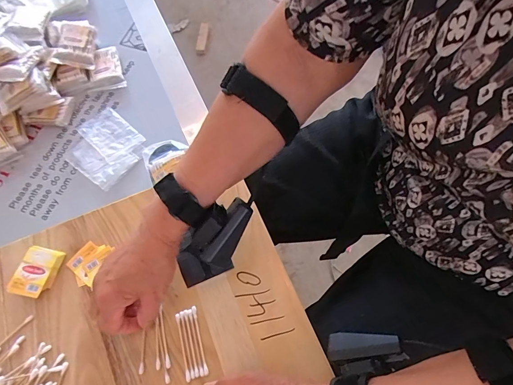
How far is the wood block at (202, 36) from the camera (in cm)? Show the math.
Opposite edges: (206, 22), (199, 55)
Physical size: about 12.2 cm
Size in the image = sqrt((206 - 199)^2 + (55 - 22)^2) = 34 px
Focal length: about 330 px
Depth = focal length * physical size / size in the image = 330 * 12.2 / 34 = 118.4 cm
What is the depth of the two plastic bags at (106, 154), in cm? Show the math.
Opposite edges: (128, 122), (82, 174)
Physical size: about 11.0 cm
Size in the image = sqrt((128 - 82)^2 + (174 - 122)^2) = 69 px
Depth = focal length * physical size / size in the image = 330 * 11.0 / 69 = 52.6 cm
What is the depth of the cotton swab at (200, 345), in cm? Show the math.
Opposite edges: (193, 305), (206, 376)
Physical size: about 7.8 cm
Size in the image = sqrt((206 - 193)^2 + (376 - 305)^2) = 72 px
Depth = focal length * physical size / size in the image = 330 * 7.8 / 72 = 35.8 cm
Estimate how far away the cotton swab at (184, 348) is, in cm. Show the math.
Opposite edges: (177, 313), (189, 383)
Physical size: about 7.6 cm
Size in the image = sqrt((189 - 177)^2 + (383 - 313)^2) = 71 px
Depth = focal length * physical size / size in the image = 330 * 7.6 / 71 = 35.3 cm
